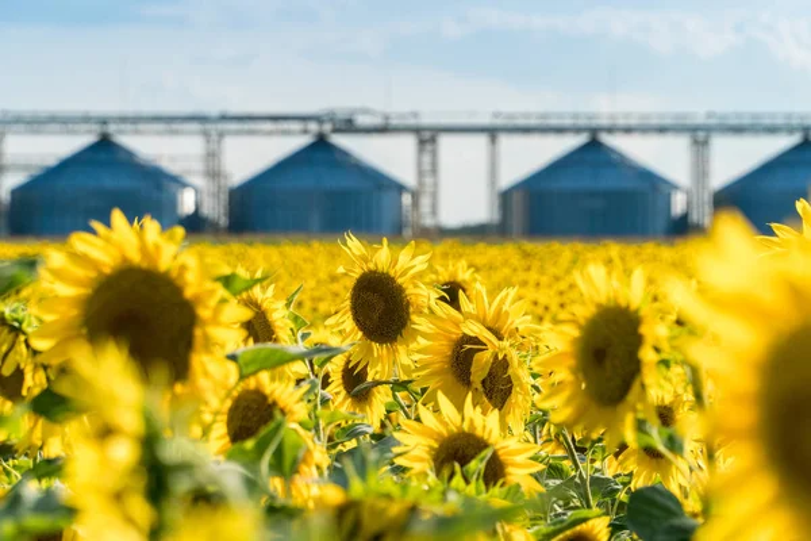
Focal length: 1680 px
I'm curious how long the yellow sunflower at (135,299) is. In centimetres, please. 20 cm
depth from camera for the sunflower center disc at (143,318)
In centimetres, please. 160 cm
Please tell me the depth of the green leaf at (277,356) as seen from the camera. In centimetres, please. 165 cm
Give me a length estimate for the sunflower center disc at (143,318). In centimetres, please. 11 cm
